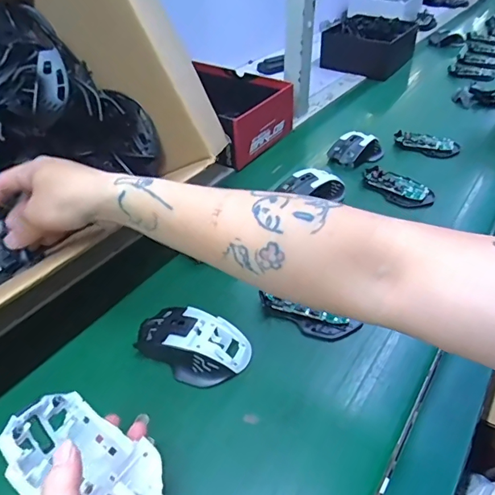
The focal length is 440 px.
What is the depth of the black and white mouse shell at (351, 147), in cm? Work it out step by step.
Edge pixels: (327, 156), (379, 142)
Real span ≈ 9.3 cm
Apparent span = √((379 - 327)² + (156 - 142)²) = 54 px
Distance from the camera = focal length · real span / apparent span = 440 · 9.3 / 54 = 75.8 cm
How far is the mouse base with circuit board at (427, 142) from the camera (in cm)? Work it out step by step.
Edge pixels: (394, 139), (459, 151)
Real span ≈ 12.2 cm
Apparent span = √((459 - 394)² + (151 - 139)²) = 66 px
Distance from the camera = focal length · real span / apparent span = 440 · 12.2 / 66 = 81.3 cm
